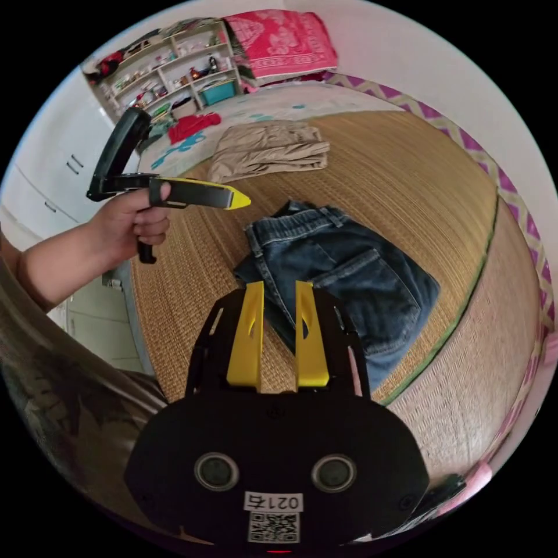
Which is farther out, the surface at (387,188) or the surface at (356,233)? The surface at (387,188) is the farther one.
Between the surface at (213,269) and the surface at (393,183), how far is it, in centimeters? I get 65.6 cm.
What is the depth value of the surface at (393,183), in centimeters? I'd say 44.1 cm.
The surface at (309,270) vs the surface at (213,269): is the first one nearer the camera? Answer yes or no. yes
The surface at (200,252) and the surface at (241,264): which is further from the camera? The surface at (200,252) is the farther one.
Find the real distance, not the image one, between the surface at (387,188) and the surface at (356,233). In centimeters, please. Just about 31.8 cm.
